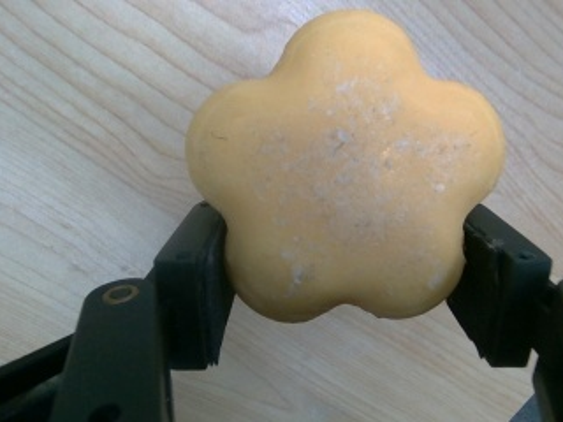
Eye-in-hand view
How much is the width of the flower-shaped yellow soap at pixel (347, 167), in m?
0.061 m
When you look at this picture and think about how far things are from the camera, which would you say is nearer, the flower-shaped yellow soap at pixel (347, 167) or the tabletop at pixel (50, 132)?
The flower-shaped yellow soap
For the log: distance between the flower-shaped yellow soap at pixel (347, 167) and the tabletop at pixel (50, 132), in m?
0.127 m
